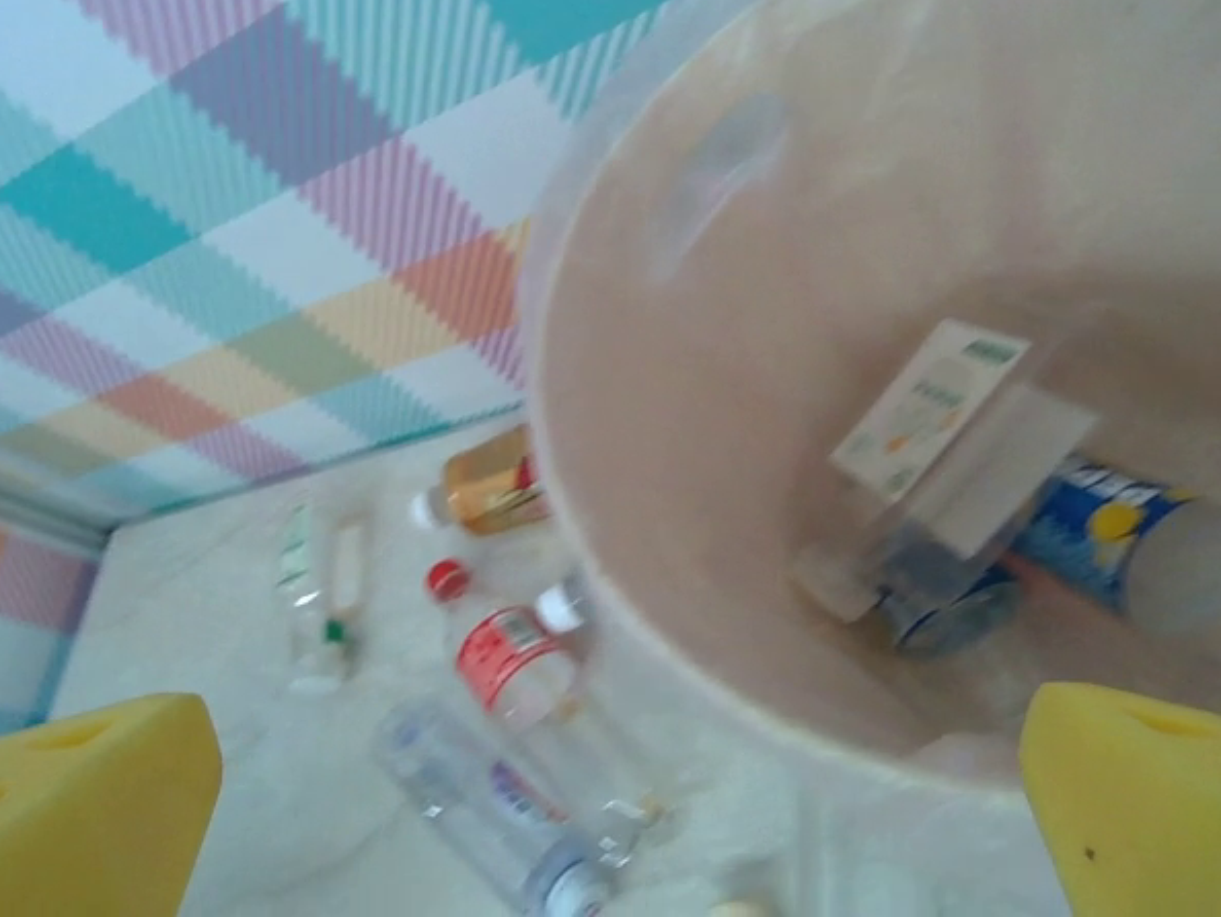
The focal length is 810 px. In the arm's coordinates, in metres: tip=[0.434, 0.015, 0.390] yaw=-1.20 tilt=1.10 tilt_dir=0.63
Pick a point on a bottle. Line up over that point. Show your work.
Bottle: at (519, 839)
Spot straight below the gripper: (979, 892)
Offset right in the picture ≈ -0.232 m
Offset up in the picture ≈ 0.032 m
Picture right, in the arm's axes = (cos(yaw), sin(yaw)) = (cos(-1.20), sin(-1.20)) = (0.362, -0.932)
Picture up, in the arm's axes = (-sin(yaw), cos(yaw)) = (0.932, 0.362)
Move = offset right * picture right + offset up * picture up = -0.232 * (0.362, -0.932) + 0.032 * (0.932, 0.362) = (-0.054, 0.228) m
Goal = tip + move = (0.434, 0.015) + (-0.054, 0.228) = (0.380, 0.243) m
Distance to move = sqrt((-0.054)^2 + 0.228^2) = 0.234 m
Lined up already (within 0.02 m)? 0.234 >= 0.02, so no
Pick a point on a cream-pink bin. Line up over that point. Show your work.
Cream-pink bin: at (866, 130)
Spot straight below the gripper: (979, 892)
Offset right in the picture ≈ 0.044 m (as if seen from straight overhead; perspective puts the point's pixel left of the landing spot)
Offset up in the picture ≈ 0.245 m
Picture right, in the arm's axes = (cos(yaw), sin(yaw)) = (cos(-1.20), sin(-1.20)) = (0.362, -0.932)
Picture up, in the arm's axes = (-sin(yaw), cos(yaw)) = (0.932, 0.362)
Move = offset right * picture right + offset up * picture up = 0.044 * (0.362, -0.932) + 0.245 * (0.932, 0.362) = (0.244, 0.048) m
Goal = tip + move = (0.434, 0.015) + (0.244, 0.048) = (0.678, 0.063) m
Distance to move = sqrt(0.244^2 + 0.048^2) = 0.249 m
Lined up already (within 0.02 m)? 0.249 >= 0.02, so no
